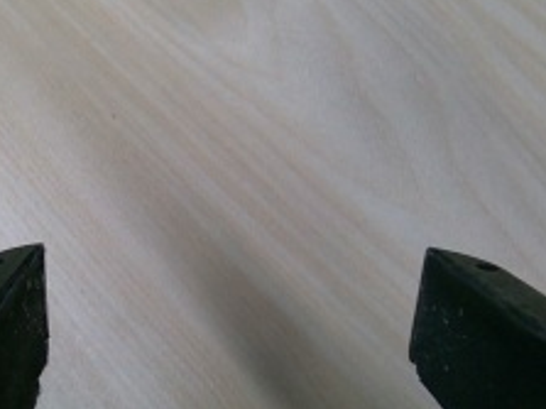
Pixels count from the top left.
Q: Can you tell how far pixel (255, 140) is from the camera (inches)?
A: 6.4 in
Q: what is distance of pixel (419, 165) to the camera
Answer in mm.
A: 166 mm
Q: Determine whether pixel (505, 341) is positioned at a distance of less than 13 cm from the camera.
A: yes
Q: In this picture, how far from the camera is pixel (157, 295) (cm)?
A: 15.6 cm
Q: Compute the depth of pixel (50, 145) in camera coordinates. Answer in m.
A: 0.158 m
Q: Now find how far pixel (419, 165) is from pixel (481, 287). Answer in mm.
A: 83 mm
